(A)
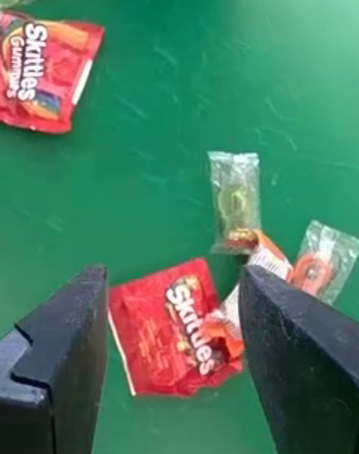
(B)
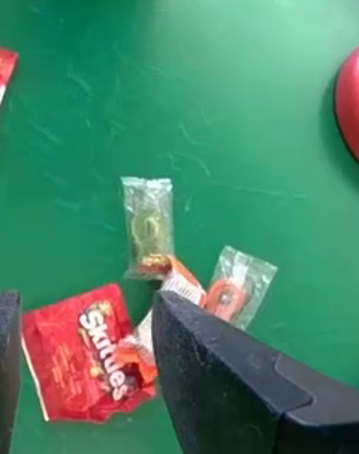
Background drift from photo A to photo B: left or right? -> left
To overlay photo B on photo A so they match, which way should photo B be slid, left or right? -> right
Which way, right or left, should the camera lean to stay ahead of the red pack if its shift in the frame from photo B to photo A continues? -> right
